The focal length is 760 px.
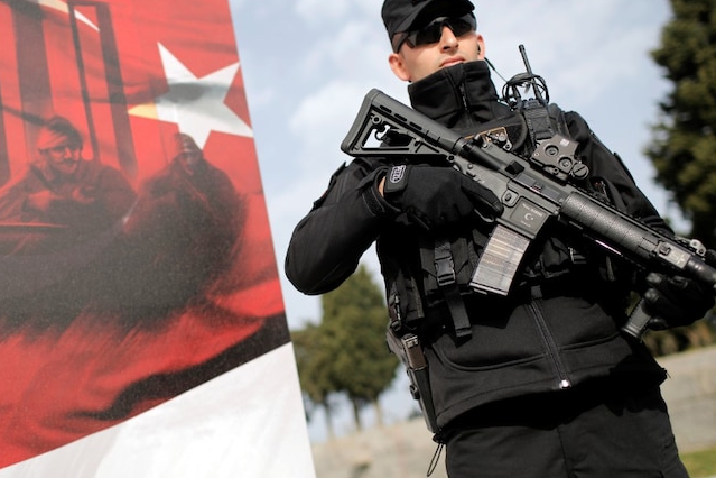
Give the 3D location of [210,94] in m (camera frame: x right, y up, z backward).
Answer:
(-0.62, 0.61, -3.15)

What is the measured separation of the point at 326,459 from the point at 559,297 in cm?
1435

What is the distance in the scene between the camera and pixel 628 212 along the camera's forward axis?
221 cm

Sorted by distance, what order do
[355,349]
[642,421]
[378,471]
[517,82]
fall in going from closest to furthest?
[642,421] → [517,82] → [378,471] → [355,349]

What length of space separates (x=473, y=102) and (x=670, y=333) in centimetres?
1960

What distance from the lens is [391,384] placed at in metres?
28.1

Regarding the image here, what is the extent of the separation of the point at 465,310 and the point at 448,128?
2.03 feet

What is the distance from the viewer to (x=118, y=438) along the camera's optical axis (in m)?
2.71

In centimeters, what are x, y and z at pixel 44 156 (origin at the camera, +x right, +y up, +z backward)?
(-120, 32, -284)

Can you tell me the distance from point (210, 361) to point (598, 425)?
153 centimetres

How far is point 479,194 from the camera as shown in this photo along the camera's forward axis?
6.96ft

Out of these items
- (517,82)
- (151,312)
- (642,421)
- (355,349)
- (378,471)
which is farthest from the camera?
(355,349)

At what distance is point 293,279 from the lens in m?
2.28

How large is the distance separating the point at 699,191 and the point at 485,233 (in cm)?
1895

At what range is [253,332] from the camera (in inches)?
119

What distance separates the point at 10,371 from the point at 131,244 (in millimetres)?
635

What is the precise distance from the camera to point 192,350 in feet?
9.53

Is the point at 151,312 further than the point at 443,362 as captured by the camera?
Yes

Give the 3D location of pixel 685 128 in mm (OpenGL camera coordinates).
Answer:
(8606, 2916, -20408)

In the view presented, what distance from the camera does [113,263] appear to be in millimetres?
2861

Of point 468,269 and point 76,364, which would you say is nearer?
point 468,269

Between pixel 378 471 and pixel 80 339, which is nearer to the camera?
pixel 80 339

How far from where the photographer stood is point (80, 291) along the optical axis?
9.12 feet
